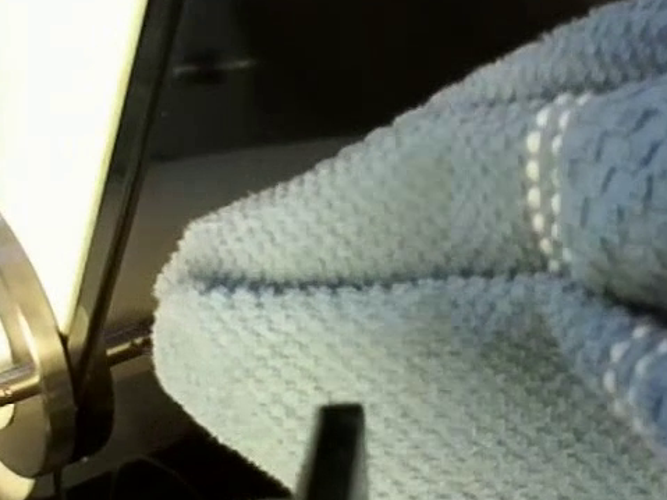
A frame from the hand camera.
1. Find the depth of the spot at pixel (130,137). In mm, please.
The spot at pixel (130,137) sits about 406 millimeters away.
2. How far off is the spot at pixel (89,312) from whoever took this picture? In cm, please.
Around 49 centimeters.
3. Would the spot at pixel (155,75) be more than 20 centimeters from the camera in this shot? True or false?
True
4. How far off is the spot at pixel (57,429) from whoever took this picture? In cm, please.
Roughly 54 centimeters.
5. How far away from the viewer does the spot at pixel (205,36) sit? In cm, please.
The depth is 35 centimeters.
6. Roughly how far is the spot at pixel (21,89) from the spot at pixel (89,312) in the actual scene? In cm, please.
roughly 10 centimeters
